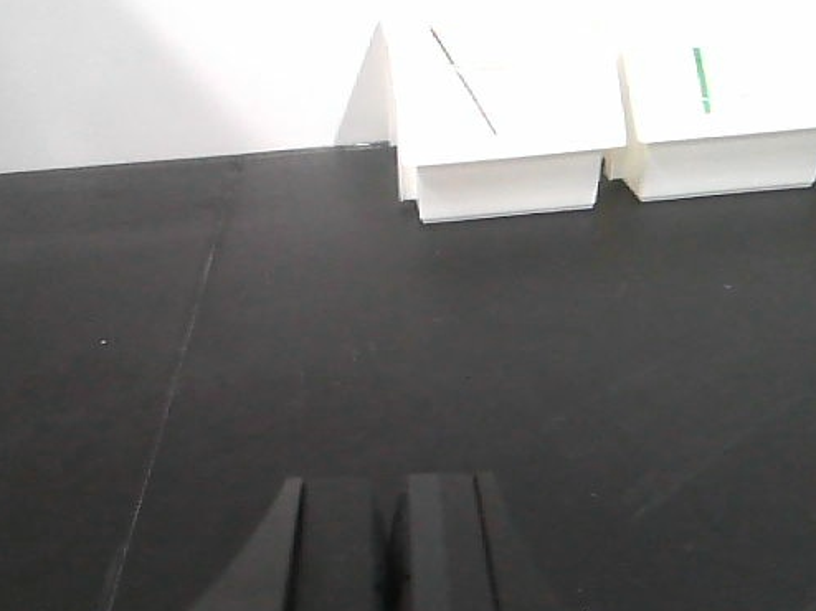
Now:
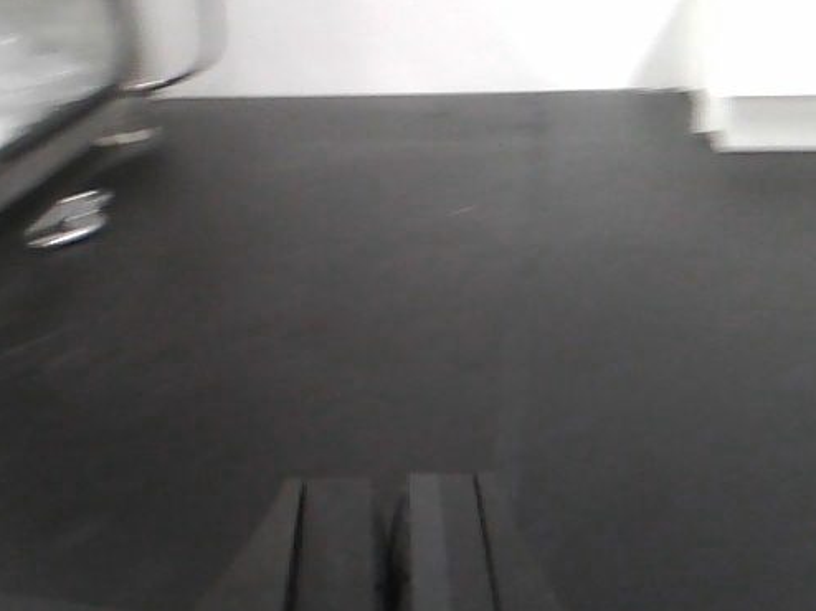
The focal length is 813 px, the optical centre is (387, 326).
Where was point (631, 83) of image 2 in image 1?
[339, 139]
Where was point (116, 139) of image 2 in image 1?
out of view
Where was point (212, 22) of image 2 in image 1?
out of view
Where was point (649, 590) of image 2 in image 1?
out of view
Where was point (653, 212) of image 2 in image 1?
[341, 319]
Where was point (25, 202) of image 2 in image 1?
out of view
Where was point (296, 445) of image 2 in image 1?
out of view
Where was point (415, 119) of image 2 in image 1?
[83, 204]
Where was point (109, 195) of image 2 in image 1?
out of view
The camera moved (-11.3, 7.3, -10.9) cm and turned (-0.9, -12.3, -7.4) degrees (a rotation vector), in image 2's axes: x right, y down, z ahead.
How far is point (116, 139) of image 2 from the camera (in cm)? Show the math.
In image 1: out of view, so can't triangulate
Estimated depth ≈ 77.0 cm
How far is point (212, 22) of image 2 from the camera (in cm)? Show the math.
In image 1: out of view, so can't triangulate
Estimated depth ≈ 92.8 cm
